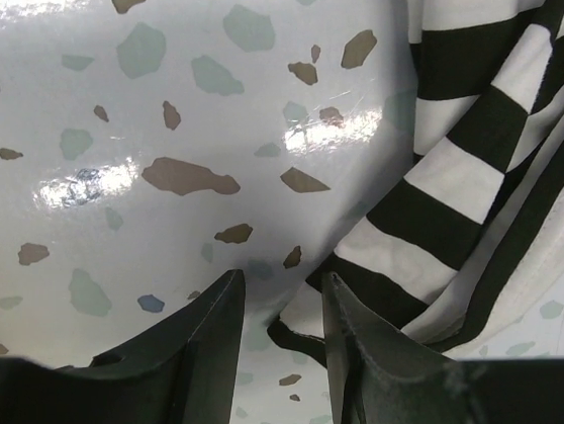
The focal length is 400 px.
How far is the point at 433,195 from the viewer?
12.9cm

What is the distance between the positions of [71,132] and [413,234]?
11.6cm

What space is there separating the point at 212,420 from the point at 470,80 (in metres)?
0.116

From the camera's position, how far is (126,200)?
0.133 meters

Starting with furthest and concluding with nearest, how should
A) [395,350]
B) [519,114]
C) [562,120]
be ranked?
1. [562,120]
2. [519,114]
3. [395,350]

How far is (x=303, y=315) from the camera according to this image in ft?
0.524

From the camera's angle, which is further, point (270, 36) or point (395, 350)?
point (270, 36)

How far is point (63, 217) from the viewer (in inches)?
5.17

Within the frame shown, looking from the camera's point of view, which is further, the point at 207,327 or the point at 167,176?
the point at 167,176

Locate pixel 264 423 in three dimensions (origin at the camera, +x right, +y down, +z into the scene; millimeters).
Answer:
(-8, 101, 188)

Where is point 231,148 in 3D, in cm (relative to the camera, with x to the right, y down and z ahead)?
(-1.6, -2.1, 13.2)

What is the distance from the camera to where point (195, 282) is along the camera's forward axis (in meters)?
0.150

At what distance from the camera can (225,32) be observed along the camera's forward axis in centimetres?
11.7

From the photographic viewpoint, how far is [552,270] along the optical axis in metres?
0.133

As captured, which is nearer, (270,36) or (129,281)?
(270,36)

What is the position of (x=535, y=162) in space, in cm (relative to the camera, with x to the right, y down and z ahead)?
(9.3, -1.8, 13.9)

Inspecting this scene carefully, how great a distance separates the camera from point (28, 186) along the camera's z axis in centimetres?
12.6

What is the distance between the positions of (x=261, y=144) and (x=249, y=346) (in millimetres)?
87

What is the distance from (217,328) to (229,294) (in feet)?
0.064

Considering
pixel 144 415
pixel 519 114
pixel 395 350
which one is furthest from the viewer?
pixel 519 114

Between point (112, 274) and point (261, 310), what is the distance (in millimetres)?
58

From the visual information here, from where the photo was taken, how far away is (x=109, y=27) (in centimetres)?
11.2

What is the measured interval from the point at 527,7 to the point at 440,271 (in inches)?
3.46
